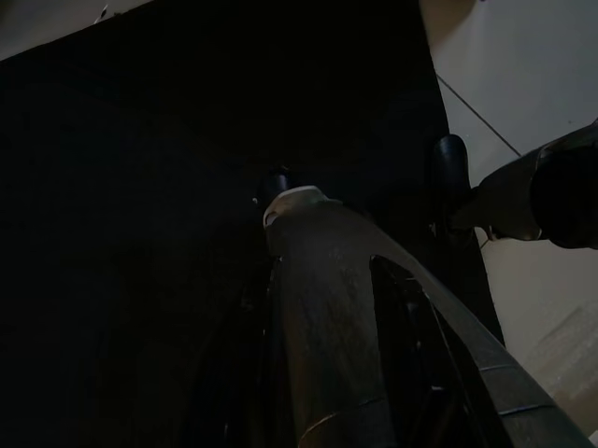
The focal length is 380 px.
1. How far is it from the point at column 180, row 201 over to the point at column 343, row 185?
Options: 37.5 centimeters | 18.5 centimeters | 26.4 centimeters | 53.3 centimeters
26.4 centimeters
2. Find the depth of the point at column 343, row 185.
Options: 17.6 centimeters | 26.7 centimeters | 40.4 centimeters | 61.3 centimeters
61.3 centimeters
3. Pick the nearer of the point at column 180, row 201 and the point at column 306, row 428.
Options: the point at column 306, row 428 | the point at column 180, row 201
the point at column 306, row 428
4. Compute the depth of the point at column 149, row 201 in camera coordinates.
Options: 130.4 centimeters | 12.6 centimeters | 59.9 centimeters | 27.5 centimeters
59.9 centimeters
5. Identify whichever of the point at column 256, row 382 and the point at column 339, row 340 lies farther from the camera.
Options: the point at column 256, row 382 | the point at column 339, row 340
the point at column 339, row 340
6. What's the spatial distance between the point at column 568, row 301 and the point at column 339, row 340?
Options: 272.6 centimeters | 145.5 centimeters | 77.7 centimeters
77.7 centimeters
